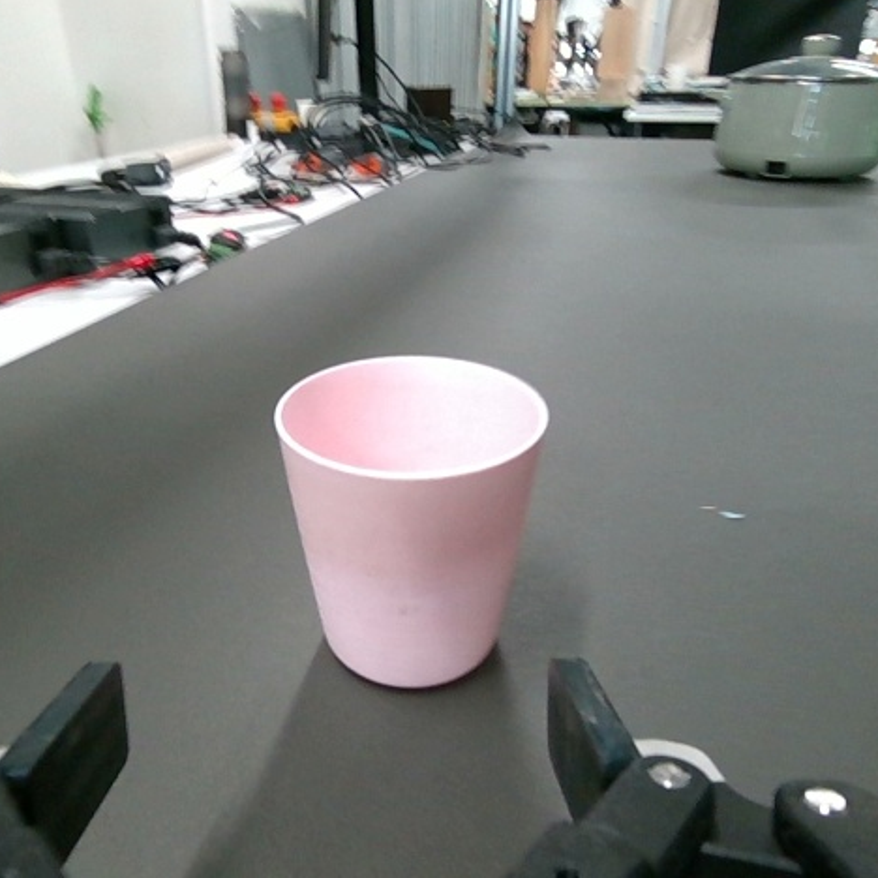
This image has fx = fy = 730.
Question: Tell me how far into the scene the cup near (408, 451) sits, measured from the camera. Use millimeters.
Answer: approximately 239 millimeters

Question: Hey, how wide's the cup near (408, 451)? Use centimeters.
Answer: approximately 6.5 centimeters

